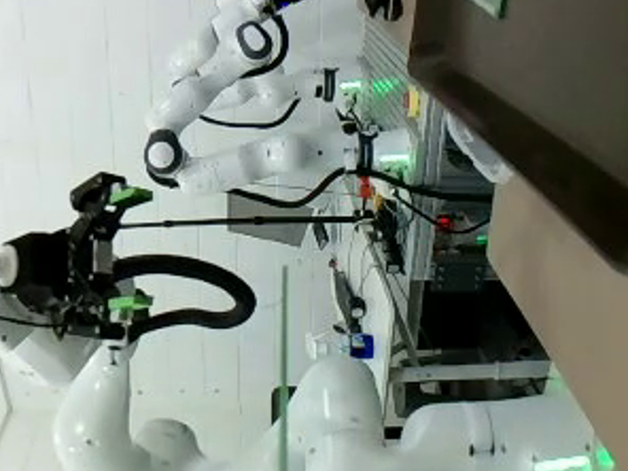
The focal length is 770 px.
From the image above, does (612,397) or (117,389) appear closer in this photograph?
(612,397)

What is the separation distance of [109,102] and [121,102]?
5.4 centimetres

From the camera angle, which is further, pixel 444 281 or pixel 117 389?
pixel 444 281

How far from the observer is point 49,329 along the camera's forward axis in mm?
713

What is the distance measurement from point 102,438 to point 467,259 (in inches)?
52.72

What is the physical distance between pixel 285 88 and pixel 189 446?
176.9 centimetres

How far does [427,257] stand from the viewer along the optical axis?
6.690 ft

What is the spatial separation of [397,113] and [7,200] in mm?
1921

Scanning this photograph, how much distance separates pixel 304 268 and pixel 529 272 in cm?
256.4

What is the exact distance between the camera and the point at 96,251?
2.219 feet

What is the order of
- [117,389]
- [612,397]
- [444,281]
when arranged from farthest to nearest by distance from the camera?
[444,281] → [117,389] → [612,397]

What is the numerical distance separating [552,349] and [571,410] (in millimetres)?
216

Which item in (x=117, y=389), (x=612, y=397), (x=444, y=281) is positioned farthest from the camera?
(x=444, y=281)

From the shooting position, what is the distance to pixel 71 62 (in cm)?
297.7

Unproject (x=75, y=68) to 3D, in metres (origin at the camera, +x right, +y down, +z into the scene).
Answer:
(-0.973, -0.708, 2.989)

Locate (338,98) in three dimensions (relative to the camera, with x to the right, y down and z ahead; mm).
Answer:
(89, -492, 2690)

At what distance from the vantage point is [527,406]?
98.1cm

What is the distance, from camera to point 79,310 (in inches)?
26.52

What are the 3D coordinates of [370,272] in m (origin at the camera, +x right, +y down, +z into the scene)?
(0.179, 0.116, 2.403)

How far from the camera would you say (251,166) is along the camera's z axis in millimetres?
1934

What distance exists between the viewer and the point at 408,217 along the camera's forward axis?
2012 mm

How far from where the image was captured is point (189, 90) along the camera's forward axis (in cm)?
201.9
